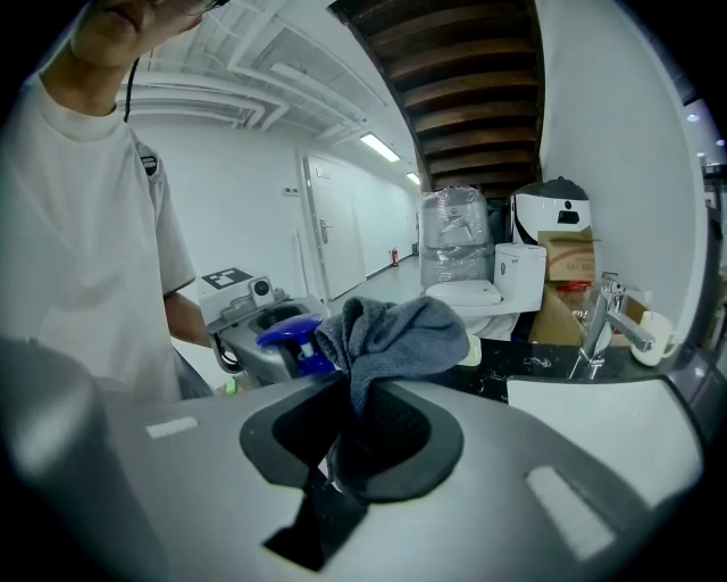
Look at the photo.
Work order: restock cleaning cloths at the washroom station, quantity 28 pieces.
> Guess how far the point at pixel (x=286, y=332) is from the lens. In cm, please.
10.9
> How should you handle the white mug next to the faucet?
Grip it gently and keep it upright.
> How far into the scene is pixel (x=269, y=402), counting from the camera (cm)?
6.5
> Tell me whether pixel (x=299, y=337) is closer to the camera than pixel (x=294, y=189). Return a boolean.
True
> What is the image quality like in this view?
It is a brightly lit fisheye view with strong distortion and dark corners, and it looks slightly soft.
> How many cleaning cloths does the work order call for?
28 pieces
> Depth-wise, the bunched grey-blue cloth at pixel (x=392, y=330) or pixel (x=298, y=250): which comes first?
bunched grey-blue cloth at pixel (x=392, y=330)
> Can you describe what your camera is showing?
A grey-blue cloth is bunched up at the gripper in front of a dark counter with a sink and faucet, while a person in a white shirt stands to the left and a toilet, boxes and a staircase are visible behind.
